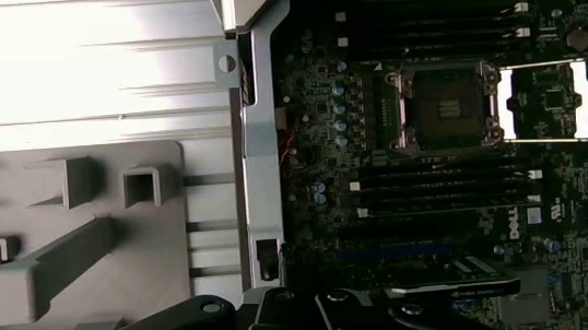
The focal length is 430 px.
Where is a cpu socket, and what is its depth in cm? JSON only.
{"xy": [447, 113], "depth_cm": 36.0}
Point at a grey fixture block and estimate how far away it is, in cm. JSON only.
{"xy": [20, 289], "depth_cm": 22.6}
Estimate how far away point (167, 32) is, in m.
0.373
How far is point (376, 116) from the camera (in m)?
0.359
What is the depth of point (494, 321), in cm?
36.1
